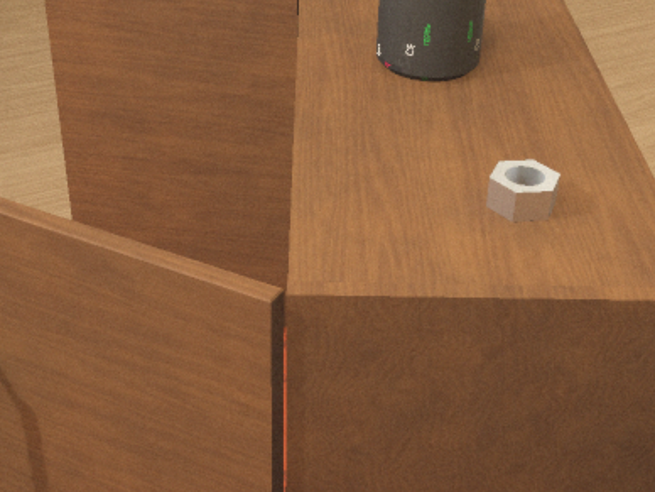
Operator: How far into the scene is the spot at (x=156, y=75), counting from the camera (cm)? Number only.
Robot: 106.2
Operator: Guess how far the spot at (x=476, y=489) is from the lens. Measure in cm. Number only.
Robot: 66.3
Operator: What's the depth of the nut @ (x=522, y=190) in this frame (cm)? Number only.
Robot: 64.4
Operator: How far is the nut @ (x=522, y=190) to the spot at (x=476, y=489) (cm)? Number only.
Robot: 18.3
